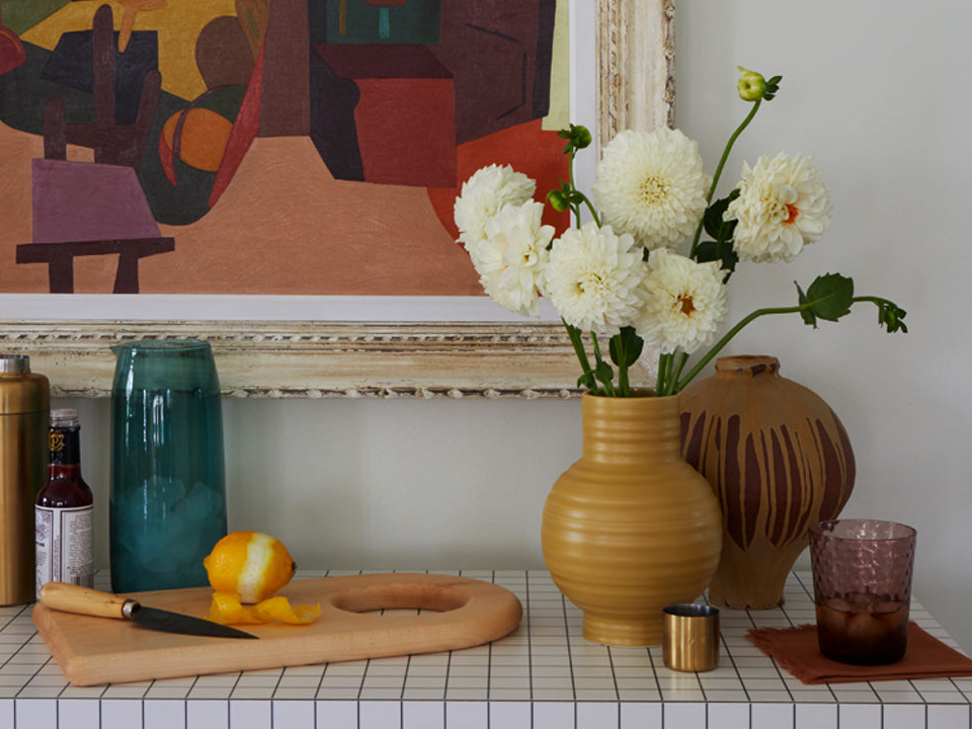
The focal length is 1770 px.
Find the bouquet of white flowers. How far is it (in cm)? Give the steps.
Location: (643, 247)
Edges: (472, 256), (901, 309)
Span in the image = √((901 - 472)² + (309 - 256)²) = 432 px
Real span ≈ 35.1 cm
Depth = focal length × real span / span in the image = 1770 × 35.1 / 432 = 143.8 cm
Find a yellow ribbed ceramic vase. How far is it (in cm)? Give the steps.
Location: (630, 522)
Edges: (627, 643), (633, 398)
Span in the image = √((633 - 627)² + (643 - 398)²) = 245 px
Real span ≈ 19.7 cm
Depth = focal length × real span / span in the image = 1770 × 19.7 / 245 = 142.3 cm
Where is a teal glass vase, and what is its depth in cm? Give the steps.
Location: (166, 465)
Edges: (160, 587), (169, 339)
Span in the image = √((169 - 160)² + (587 - 339)²) = 248 px
Real span ≈ 21.9 cm
Depth = focal length × real span / span in the image = 1770 × 21.9 / 248 = 156.3 cm
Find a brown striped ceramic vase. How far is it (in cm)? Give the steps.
Location: (763, 472)
Edges: (755, 355), (773, 606)
Span in the image = √((773 - 755)² + (606 - 355)²) = 252 px
Real span ≈ 21.3 cm
Depth = focal length × real span / span in the image = 1770 × 21.3 / 252 = 149.6 cm
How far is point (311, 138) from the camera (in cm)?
166.2
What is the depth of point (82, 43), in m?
1.674
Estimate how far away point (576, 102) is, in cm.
164.8
